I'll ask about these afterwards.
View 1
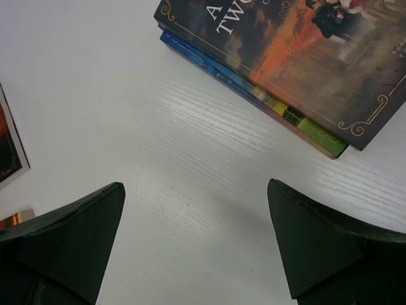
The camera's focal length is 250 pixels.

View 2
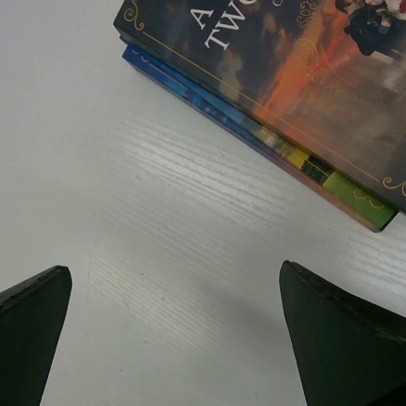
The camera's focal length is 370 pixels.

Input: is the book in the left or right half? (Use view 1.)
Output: right
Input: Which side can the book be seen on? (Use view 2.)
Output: right
